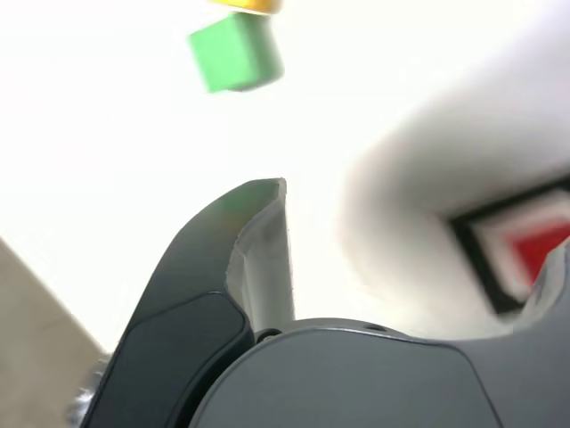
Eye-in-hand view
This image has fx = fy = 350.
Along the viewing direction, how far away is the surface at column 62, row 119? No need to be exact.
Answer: Its depth is about 13 inches.
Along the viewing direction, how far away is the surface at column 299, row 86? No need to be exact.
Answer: Its depth is about 10 inches.
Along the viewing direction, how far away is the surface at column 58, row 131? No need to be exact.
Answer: Its depth is about 13 inches.
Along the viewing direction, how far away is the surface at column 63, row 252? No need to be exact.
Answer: Its depth is about 16 inches.
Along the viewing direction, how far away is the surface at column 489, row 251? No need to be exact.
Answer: Its depth is about 10 inches.
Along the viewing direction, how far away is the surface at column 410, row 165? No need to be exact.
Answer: Its depth is about 10 inches.
